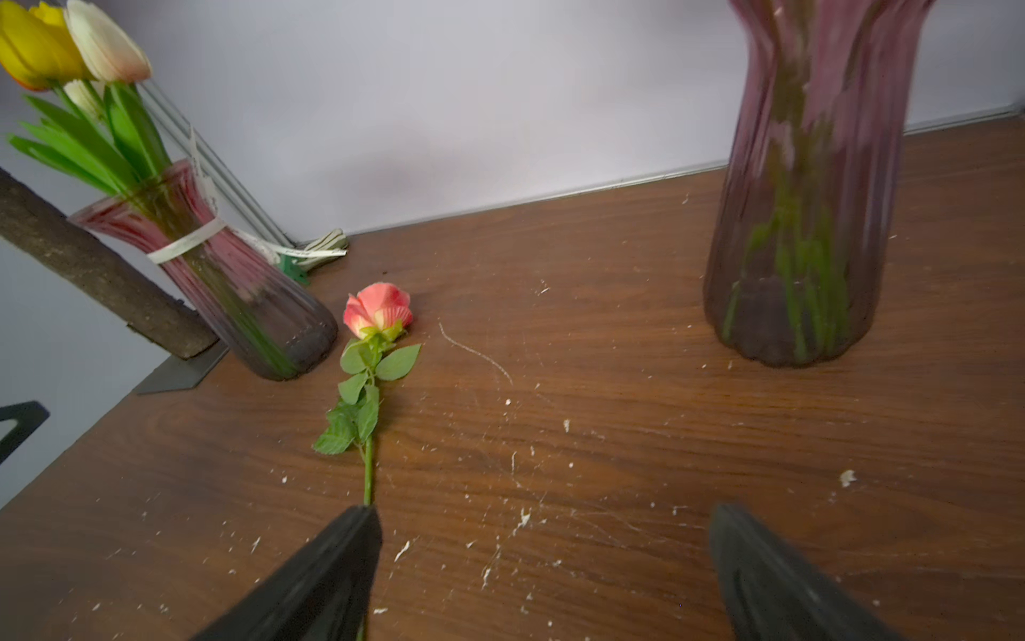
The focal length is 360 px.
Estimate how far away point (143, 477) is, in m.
0.419
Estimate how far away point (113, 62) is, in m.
0.263
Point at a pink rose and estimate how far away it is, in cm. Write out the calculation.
Position in the image: (379, 308)
Opposite edges: (343, 317), (409, 300)
Apparent span = √((409 − 343)² + (317 − 300)²) = 68 px
Physical span ≈ 7.5 cm
Distance from the camera = focal length × physical span / apparent span = 360 × 7.5 / 68 = 39.7 cm
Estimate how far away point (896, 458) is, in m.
0.195
